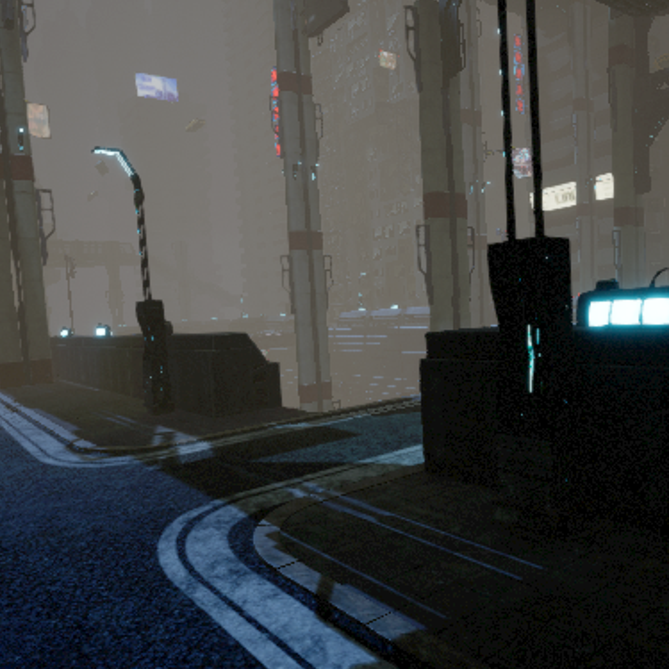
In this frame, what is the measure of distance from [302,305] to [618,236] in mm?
18578

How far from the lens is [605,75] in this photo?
195 ft

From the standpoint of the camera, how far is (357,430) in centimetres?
1134

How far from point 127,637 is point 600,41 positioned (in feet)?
226

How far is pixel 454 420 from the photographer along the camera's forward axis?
7770 mm

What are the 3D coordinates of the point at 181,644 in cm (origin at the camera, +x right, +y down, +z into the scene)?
(-116, 234, 412)

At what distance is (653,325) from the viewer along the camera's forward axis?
595cm

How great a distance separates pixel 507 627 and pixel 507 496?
83.1 inches

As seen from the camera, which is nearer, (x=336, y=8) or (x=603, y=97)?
(x=336, y=8)

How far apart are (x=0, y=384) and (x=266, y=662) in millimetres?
24184

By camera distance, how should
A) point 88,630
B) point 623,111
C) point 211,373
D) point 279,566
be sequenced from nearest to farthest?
1. point 88,630
2. point 279,566
3. point 211,373
4. point 623,111

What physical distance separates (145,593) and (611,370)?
5.06 metres

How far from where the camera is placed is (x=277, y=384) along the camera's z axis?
47.9ft

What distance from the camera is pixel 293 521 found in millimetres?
6556

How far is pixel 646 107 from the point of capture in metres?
34.4

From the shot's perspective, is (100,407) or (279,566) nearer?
(279,566)

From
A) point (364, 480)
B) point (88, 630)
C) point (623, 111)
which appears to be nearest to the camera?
point (88, 630)

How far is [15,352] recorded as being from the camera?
77.9ft

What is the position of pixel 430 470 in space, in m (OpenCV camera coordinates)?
(1.31, 1.93, 8.15)

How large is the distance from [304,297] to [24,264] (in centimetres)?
1521

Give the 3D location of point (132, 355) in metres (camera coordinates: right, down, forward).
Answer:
(-6.49, 0.72, 17.63)

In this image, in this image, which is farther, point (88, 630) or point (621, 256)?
point (621, 256)

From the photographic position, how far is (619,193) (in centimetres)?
3481
